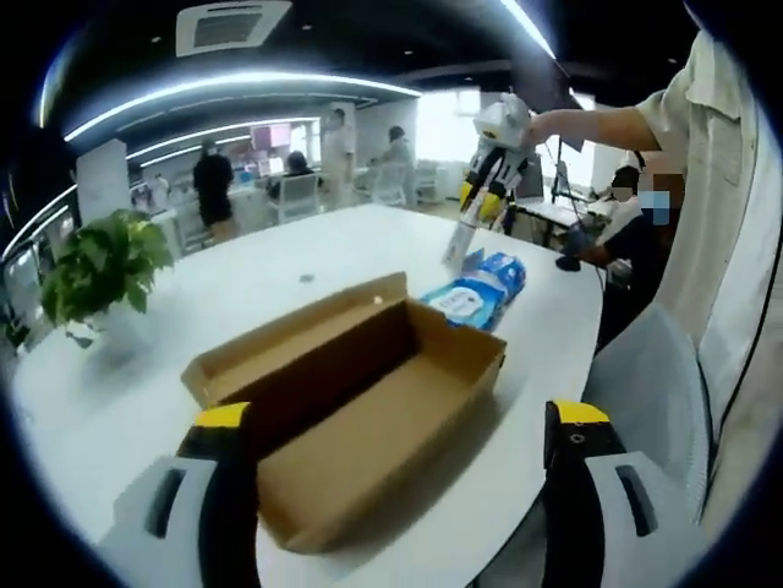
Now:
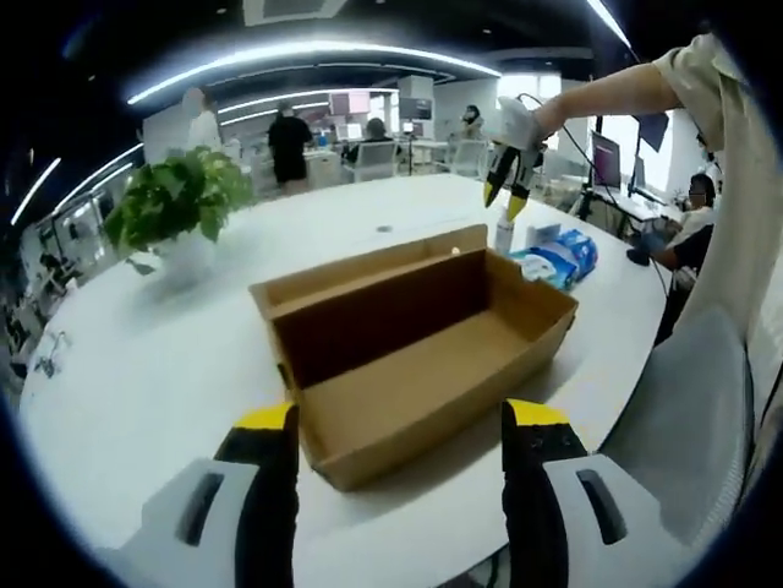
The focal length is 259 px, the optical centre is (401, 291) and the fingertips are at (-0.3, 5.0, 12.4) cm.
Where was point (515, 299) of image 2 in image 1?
[444, 343]
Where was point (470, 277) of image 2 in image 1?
[395, 327]
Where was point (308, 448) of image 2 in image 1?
[273, 527]
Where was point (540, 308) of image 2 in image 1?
[469, 350]
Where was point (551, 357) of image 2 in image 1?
[490, 391]
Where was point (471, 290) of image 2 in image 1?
[399, 338]
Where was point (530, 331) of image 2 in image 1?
[467, 372]
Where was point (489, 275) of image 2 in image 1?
[414, 324]
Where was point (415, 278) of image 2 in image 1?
[344, 338]
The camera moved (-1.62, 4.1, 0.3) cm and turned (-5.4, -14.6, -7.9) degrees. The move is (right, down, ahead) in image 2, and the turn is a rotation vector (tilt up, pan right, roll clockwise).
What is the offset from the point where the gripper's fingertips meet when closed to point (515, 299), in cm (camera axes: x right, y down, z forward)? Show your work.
In image 1: (444, 343)
Lens distortion: small
With the camera's turn undone = (444, 343) rotated by (5.4, 14.6, 7.9) degrees = (508, 331)
Shift in y = 331 - 299 = 32 px
Pixels from centre = 331 - 291 = 40 px
Depth = (focal length × move down - pixels from centre × move ahead) / shift = (259 × 4.1 - 40 × 0.3) / 32 = (1061.9 - 12) / 32 = 1049.9 / 32 = 32.8 cm
Right of the camera ≈ 15.5 cm
Down from the camera ≈ 1.0 cm
Offset = (right, down, depth) - fingertips = (15.5, 1.0, 32.8) - (-0.3, 5.0, 12.4) = (15.8, -4.0, 20.4) cm
Is that point where the fingertips would close? no
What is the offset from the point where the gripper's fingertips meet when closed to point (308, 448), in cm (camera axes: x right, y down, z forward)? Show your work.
In image 1: (273, 527)
Lens distortion: too large to triangulate
Estimated depth ≈ 13.4 cm
Right of the camera ≈ -5.8 cm
Down from the camera ≈ 9.9 cm
Offset = (right, down, depth) - fingertips = (-5.8, 9.9, 13.4) - (-0.3, 5.0, 12.4) = (-5.5, 4.9, 1.0) cm
Is that point where the fingertips would close? no
